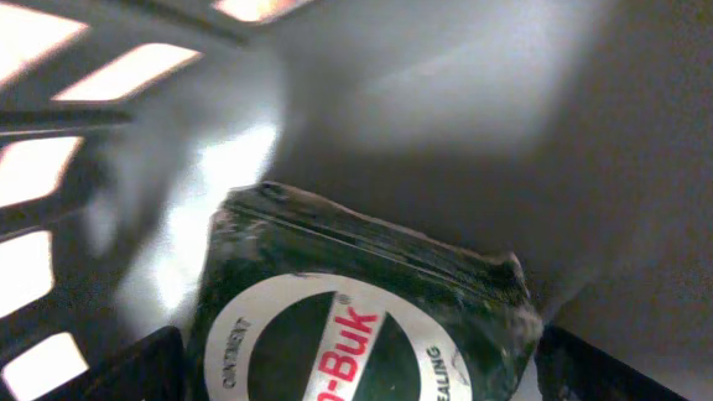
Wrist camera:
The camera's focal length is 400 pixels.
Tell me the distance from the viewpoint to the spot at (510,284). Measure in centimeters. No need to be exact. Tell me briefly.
The depth of the spot at (510,284) is 9 centimeters.
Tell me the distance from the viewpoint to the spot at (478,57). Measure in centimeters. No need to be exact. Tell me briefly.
The depth of the spot at (478,57) is 9 centimeters.
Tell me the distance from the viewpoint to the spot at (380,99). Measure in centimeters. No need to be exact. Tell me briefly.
The depth of the spot at (380,99) is 9 centimeters.
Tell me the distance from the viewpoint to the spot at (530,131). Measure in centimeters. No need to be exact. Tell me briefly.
The depth of the spot at (530,131) is 9 centimeters.
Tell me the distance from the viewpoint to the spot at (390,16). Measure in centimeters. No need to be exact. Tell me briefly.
The depth of the spot at (390,16) is 9 centimeters.
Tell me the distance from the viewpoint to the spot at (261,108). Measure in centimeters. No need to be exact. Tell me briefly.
The depth of the spot at (261,108) is 10 centimeters.
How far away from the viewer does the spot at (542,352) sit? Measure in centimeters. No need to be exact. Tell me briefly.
The range from the camera to the spot at (542,352) is 9 centimeters.
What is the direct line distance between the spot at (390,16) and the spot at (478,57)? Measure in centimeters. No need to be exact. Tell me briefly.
Measured in 3D, the distance from the spot at (390,16) to the spot at (478,57) is 2 centimeters.
